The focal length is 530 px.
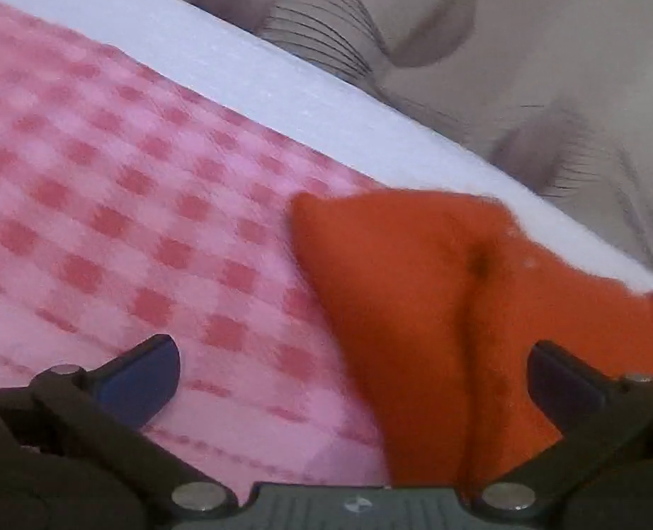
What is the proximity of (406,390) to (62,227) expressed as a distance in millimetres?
135

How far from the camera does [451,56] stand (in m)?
0.327

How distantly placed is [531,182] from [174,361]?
0.343 meters

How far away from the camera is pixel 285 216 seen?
23.5 cm

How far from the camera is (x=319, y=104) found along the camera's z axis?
319mm

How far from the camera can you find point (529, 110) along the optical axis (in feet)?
1.170

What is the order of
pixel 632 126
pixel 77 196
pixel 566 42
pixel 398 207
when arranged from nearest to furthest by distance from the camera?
pixel 77 196 → pixel 398 207 → pixel 566 42 → pixel 632 126

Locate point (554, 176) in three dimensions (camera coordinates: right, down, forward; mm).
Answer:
(182, -69, 394)

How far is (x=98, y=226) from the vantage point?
0.591 feet

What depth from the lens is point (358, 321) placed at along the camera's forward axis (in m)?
0.200

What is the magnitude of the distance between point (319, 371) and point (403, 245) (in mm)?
82

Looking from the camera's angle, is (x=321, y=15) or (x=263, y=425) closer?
(x=263, y=425)

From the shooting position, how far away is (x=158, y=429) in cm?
14.3

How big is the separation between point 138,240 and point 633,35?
1.138ft

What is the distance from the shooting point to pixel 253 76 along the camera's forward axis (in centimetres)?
30.4

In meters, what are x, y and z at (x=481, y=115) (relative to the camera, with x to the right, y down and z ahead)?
(0.111, -0.107, 0.361)

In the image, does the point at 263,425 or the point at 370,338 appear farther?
the point at 370,338

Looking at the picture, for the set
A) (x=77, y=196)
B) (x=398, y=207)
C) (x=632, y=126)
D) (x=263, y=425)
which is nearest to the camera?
(x=263, y=425)

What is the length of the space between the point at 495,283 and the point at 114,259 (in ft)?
0.587

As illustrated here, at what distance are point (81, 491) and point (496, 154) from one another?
38.2cm

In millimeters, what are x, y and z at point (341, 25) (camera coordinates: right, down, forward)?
(8, -161, 335)

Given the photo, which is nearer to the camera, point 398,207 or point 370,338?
point 370,338

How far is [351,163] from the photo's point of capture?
0.293m
